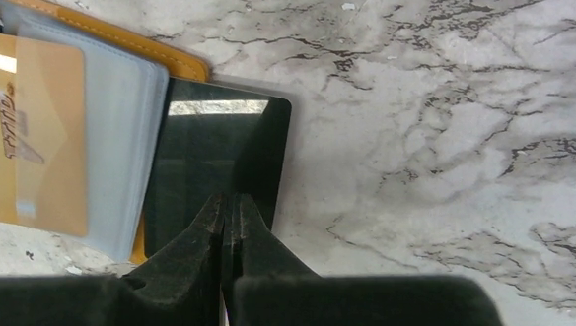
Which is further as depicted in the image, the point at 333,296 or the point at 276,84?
the point at 276,84

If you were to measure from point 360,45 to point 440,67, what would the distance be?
0.025m

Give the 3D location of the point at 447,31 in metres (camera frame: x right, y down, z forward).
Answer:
(0.047, -0.039, 0.129)

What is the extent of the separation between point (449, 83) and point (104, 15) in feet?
0.382

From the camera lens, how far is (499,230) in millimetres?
160

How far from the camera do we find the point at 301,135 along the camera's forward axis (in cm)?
15.3

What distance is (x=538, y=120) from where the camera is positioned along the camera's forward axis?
13.8 centimetres

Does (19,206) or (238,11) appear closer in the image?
(238,11)

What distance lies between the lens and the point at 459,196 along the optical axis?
15.5 cm

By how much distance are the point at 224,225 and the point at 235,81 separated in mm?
56

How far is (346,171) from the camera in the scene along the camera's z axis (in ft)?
0.516

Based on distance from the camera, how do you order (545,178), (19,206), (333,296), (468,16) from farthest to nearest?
(19,206)
(545,178)
(468,16)
(333,296)

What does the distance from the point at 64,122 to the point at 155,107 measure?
0.037 meters

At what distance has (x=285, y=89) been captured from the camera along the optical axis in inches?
5.70

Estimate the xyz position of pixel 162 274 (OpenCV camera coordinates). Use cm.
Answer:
(-2.3, 2.0, 7.7)

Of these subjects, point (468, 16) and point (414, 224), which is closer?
point (468, 16)

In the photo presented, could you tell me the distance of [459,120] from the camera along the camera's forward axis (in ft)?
0.465

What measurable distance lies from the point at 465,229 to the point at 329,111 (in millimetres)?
67

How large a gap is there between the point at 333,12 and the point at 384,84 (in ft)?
0.092

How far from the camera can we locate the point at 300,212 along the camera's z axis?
169 mm

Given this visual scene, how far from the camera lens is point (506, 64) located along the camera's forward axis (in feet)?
0.430

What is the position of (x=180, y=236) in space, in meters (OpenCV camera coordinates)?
(-0.026, 0.017, 0.099)

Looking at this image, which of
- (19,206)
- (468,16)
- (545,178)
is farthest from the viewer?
(19,206)
